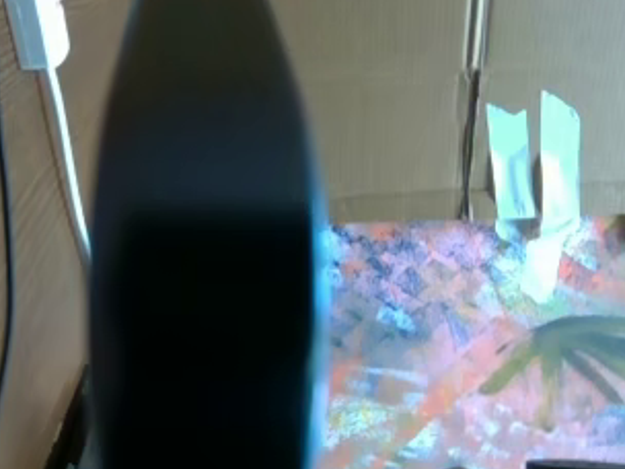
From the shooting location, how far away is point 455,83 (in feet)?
3.016

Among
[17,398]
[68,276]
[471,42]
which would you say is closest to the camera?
[17,398]

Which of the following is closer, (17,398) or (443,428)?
(17,398)

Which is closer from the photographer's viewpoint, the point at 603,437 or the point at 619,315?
the point at 619,315

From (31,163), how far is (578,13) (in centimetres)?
70.6

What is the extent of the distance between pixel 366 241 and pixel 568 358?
411mm

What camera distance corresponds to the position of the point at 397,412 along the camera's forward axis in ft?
3.933

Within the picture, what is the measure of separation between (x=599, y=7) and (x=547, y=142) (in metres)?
0.180

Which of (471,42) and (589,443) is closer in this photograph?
(471,42)

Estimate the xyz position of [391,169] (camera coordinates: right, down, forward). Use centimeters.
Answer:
(10.7, -9.2, 97.3)

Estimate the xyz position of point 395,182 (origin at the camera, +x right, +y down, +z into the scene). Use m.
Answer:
(0.113, -0.075, 0.982)

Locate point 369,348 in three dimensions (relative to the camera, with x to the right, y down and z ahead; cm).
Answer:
(8.7, 18.6, 112.5)

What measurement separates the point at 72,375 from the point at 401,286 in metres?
0.617

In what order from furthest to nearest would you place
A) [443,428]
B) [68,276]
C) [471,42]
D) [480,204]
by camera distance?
[443,428] → [480,204] → [471,42] → [68,276]

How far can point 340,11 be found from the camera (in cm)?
86.4

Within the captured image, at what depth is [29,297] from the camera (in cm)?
47.6

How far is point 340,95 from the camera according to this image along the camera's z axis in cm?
91.6

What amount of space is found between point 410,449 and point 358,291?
359 mm

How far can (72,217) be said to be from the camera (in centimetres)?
57.2

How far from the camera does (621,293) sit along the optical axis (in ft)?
3.636

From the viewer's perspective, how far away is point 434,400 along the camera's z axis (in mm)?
1195

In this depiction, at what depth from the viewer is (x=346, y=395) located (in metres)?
1.167

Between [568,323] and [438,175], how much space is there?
1.152ft
